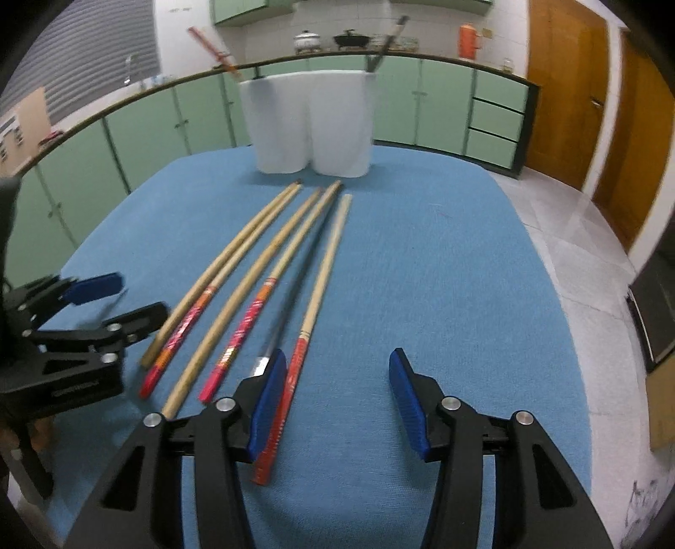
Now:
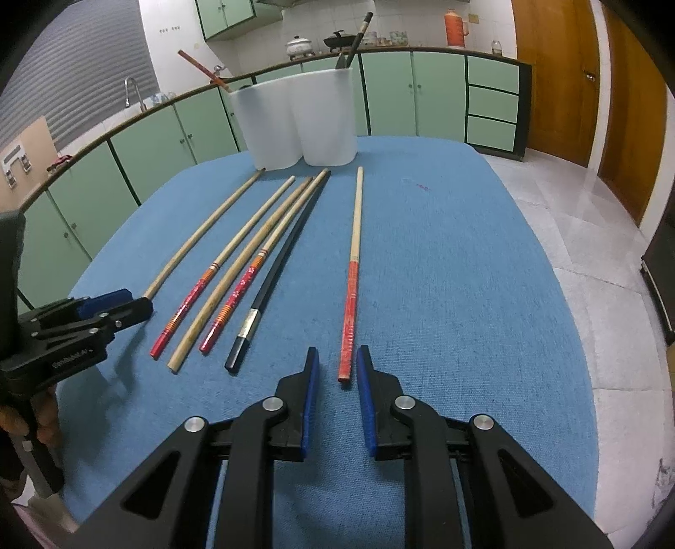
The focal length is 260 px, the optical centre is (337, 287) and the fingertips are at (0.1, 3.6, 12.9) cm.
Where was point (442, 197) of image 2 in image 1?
[458, 219]
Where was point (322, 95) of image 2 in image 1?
[346, 98]
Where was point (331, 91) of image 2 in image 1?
[356, 94]
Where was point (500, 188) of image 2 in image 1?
[513, 214]
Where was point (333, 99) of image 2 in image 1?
[357, 103]
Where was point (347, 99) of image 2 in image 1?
[370, 105]
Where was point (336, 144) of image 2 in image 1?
[353, 153]
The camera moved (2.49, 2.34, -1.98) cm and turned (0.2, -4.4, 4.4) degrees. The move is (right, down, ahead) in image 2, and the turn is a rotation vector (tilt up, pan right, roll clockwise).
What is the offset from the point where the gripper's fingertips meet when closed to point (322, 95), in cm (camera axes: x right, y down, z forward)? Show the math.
In image 1: (346, 98)
Lens distortion: large, but it has little effect on this depth
With the camera's turn undone = (346, 98) rotated by (-0.2, 4.4, -4.4) degrees = (351, 98)
Parallax in x = 351 - 322 = 29 px
Pixels from centre = 351 - 337 = 14 px
Depth = (focal length * move right - pixels from centre * move ahead) / parallax = (260 * 2.49 - 14 * (-1.98)) / 29 = (647.4 - (-27.72)) / 29 = 675.12 / 29 = 23.3 cm
Right of the camera ≈ -1.6 cm
Down from the camera ≈ -21.6 cm
Offset = (right, down, depth) - fingertips = (-1.6, -21.6, 23.3) - (0.1, 3.6, 12.9) = (-1.7, -25.2, 10.4) cm
Between the fingers? no
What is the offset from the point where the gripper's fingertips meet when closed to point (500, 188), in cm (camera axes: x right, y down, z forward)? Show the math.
In image 1: (513, 214)
Lens distortion: too large to triangulate
Depth ≈ 22.5 cm
Right of the camera ≈ 17.7 cm
Down from the camera ≈ -10.8 cm
Offset = (right, down, depth) - fingertips = (17.7, -10.8, 22.5) - (0.1, 3.6, 12.9) = (17.6, -14.4, 9.6) cm
Between the fingers? no
